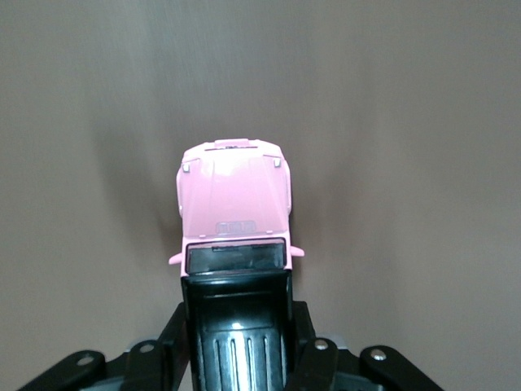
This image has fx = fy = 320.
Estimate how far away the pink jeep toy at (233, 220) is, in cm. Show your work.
Real span ~ 5.5 cm
Endpoints: (228, 139), (237, 268)
Apparent span = sqrt((237 - 228)**2 + (268 - 139)**2) = 129 px
Depth = focal length * real span / apparent span = 320 * 5.5 / 129 = 13.6 cm
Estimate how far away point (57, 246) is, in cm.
15.8
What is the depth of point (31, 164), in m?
0.15
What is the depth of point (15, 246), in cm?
15.6
